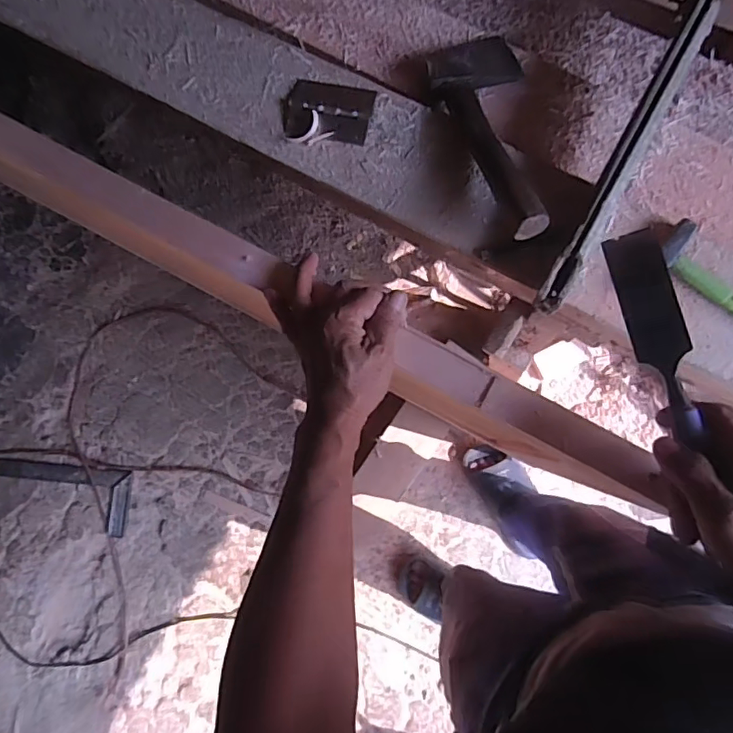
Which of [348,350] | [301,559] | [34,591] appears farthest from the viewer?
[34,591]

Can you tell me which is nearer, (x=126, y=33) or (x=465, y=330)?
(x=126, y=33)

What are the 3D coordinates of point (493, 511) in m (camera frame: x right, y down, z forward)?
(0.293, 0.335, 1.231)

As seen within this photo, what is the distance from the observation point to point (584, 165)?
2.045 feet

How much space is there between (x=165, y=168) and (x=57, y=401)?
2.114ft

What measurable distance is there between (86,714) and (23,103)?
151.2cm

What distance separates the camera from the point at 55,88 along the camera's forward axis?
138.7 cm

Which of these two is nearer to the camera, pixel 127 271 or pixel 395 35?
pixel 395 35

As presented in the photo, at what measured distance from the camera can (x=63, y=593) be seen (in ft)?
4.23

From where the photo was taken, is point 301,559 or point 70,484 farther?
point 70,484

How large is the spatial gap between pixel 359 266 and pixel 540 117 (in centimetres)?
70.9

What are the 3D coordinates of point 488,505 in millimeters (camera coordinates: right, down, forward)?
(285, 324, 1242)

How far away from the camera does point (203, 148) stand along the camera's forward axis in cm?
128.9

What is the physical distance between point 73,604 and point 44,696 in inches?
8.53

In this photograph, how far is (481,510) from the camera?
1.25 metres

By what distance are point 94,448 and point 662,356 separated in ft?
4.27

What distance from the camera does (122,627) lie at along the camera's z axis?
126.9 cm

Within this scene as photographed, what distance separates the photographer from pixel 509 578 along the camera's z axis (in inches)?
48.05

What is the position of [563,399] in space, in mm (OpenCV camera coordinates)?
(454, 75, 1224)

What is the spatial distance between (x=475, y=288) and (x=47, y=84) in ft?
4.00

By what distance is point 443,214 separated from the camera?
24.00 inches

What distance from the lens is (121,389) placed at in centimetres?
133.7

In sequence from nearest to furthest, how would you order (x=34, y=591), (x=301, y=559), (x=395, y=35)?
1. (x=301, y=559)
2. (x=395, y=35)
3. (x=34, y=591)
